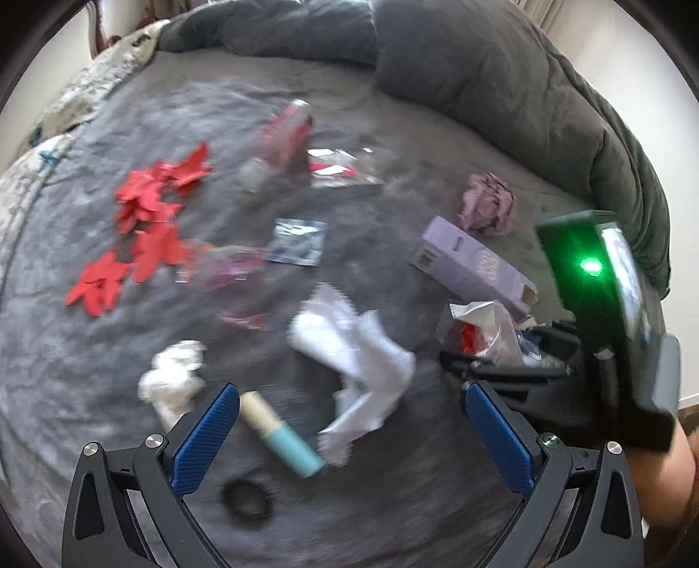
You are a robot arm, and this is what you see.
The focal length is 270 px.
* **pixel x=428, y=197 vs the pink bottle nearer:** The pink bottle.
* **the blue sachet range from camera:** 220 mm.
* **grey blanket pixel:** x=392, y=143
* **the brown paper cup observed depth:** No brown paper cup in this image.
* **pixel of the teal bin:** No teal bin in this image.
